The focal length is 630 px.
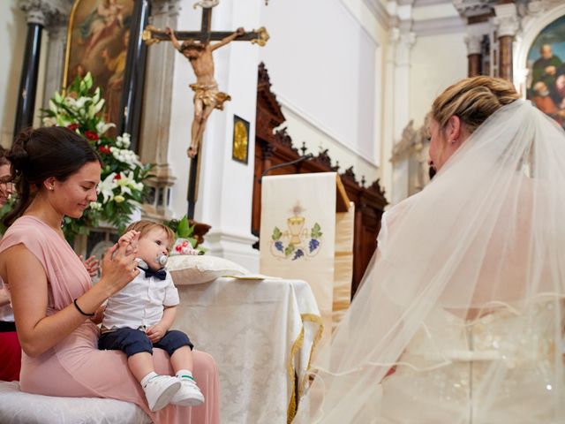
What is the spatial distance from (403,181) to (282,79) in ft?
15.1

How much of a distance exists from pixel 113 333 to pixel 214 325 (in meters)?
1.32

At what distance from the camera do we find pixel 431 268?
5.43ft

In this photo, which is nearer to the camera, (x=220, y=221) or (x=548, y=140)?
(x=548, y=140)

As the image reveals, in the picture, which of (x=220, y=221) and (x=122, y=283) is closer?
(x=122, y=283)

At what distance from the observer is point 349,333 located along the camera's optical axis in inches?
66.5

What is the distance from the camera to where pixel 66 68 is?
6746mm

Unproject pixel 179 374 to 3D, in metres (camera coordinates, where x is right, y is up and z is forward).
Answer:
(-0.31, -0.49, 1.91)

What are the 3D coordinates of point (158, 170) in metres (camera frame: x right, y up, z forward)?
(-1.24, 0.42, 6.30)

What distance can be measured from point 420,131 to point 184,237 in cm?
928

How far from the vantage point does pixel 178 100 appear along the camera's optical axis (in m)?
6.45

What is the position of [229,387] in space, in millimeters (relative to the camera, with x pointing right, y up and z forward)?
(-268, -893, 3225)

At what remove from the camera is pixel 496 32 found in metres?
11.4

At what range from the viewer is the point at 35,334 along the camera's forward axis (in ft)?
5.66

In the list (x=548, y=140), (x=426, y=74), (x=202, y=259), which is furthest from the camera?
(x=426, y=74)

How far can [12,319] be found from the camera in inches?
104

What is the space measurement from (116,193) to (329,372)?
116 inches

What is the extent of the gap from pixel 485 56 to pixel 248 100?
679 cm

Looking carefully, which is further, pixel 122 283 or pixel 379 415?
pixel 122 283

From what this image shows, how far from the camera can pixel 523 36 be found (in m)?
11.1

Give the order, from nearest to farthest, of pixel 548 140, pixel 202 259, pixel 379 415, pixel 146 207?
pixel 379 415 → pixel 548 140 → pixel 202 259 → pixel 146 207

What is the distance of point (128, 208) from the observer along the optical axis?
4.25 meters

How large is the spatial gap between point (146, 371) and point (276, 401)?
4.64 ft
